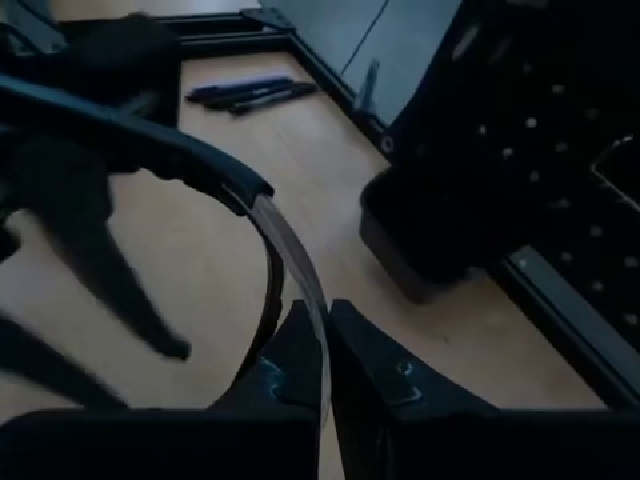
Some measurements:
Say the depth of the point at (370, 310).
approximately 360 mm
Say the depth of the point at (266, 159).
approximately 442 mm
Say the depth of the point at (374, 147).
approximately 498 mm
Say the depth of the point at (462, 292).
approximately 397 mm
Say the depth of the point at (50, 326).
approximately 283 mm
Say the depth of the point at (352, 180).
approximately 454 mm
